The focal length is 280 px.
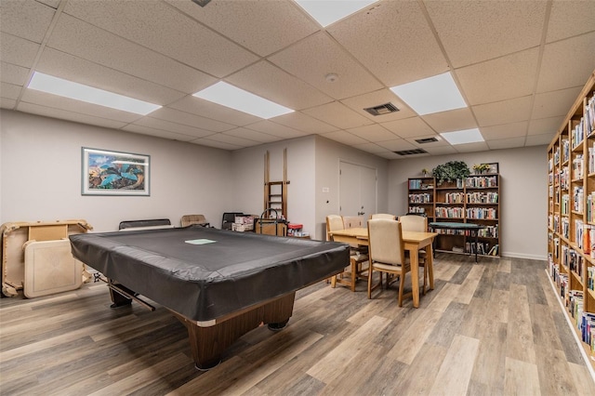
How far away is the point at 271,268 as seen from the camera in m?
1.60

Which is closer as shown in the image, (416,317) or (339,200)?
(416,317)

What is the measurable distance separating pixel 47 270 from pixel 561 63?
6.04 meters

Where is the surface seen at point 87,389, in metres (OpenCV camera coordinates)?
(-1.35, 1.23, 1.78)

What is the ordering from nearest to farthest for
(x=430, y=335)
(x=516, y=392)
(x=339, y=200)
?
1. (x=516, y=392)
2. (x=430, y=335)
3. (x=339, y=200)

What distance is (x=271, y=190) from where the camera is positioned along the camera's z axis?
19.5 feet

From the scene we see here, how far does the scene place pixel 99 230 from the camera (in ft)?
15.2

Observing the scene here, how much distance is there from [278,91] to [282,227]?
9.00 feet

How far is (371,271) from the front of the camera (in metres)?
3.46

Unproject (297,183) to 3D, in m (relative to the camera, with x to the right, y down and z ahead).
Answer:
(0.01, -0.28, 5.43)

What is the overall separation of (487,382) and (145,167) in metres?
5.62

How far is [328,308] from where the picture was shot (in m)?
3.15

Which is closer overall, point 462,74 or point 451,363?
point 451,363

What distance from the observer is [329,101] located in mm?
3463

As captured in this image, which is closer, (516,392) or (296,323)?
(516,392)

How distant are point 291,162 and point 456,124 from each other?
291cm

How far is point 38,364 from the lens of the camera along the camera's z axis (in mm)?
2041

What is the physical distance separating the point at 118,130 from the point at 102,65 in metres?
2.67

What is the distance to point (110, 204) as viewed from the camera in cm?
476

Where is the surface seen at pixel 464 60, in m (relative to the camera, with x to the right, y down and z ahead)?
(1.47, -1.21, 2.43)

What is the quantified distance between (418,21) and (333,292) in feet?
10.1

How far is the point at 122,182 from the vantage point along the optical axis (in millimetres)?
4895

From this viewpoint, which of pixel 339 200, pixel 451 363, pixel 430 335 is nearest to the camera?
pixel 451 363
